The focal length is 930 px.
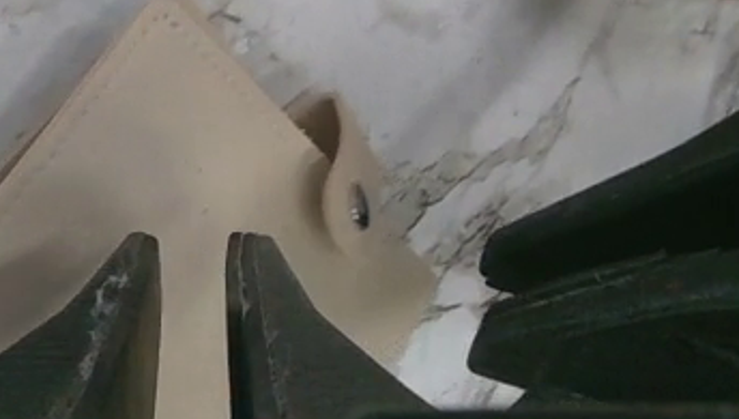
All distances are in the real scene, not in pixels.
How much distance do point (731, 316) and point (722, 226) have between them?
0.063 feet

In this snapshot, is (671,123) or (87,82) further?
(671,123)

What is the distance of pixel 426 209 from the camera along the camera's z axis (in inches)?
10.19

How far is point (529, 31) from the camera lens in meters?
0.277

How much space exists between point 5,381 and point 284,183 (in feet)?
0.344

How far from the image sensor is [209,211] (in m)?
0.176

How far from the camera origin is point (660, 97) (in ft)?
1.113

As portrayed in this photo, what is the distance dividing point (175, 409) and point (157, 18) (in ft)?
0.253

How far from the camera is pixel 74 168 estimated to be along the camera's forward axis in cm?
15.7

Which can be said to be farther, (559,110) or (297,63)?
(559,110)

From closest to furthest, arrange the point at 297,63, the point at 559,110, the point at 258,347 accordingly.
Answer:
the point at 258,347
the point at 297,63
the point at 559,110

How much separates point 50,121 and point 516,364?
9.4 cm

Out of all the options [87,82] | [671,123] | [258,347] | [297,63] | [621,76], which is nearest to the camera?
[258,347]

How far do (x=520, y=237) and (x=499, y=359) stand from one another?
23 mm

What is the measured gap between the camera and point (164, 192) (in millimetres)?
169

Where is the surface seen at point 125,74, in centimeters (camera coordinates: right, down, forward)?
(-4.3, -2.4, 15.9)

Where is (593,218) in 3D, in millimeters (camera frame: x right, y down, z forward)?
(40, 1, 175)

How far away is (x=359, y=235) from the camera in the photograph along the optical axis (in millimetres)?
198

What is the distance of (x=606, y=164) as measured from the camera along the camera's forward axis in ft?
1.051

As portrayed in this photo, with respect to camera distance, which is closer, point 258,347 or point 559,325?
point 258,347

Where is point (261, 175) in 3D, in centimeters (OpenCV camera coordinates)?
(-2.2, -0.7, 18.1)

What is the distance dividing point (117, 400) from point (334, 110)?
118mm

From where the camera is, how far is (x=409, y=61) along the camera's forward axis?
9.56 inches
